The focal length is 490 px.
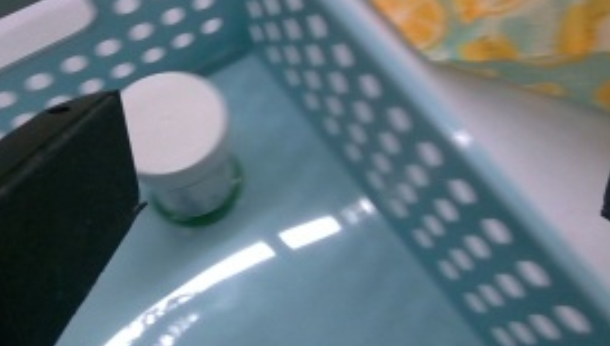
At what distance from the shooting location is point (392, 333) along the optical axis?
0.190 metres

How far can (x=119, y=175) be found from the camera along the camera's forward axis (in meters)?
0.085

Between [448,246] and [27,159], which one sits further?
[448,246]

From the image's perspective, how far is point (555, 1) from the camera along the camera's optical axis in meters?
0.206

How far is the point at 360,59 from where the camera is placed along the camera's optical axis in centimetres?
15.4

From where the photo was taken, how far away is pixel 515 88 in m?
0.236

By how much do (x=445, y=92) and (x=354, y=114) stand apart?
7.8 cm

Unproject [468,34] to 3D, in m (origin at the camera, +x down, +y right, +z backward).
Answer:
(-0.070, 0.083, -0.239)

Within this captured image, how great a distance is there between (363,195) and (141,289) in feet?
0.324

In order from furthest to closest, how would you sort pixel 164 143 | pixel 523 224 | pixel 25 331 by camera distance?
pixel 164 143 → pixel 523 224 → pixel 25 331

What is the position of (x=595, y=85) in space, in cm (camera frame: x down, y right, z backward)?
(-4.0, 13.3, -21.0)

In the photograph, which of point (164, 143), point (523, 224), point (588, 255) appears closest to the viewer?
point (523, 224)

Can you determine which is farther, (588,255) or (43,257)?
(588,255)

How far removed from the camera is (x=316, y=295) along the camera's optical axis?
0.197 meters

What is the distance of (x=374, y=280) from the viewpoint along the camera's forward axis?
0.199 metres

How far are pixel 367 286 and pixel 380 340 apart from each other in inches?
0.83

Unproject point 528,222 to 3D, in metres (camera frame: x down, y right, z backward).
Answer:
(0.013, 0.059, -0.125)

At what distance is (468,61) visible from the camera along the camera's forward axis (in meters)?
0.229

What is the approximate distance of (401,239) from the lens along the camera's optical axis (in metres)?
0.203

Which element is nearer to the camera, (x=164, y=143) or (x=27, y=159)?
(x=27, y=159)

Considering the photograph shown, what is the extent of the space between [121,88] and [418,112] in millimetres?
147

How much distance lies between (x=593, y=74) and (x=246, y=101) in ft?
0.522

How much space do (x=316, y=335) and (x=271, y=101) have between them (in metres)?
0.109
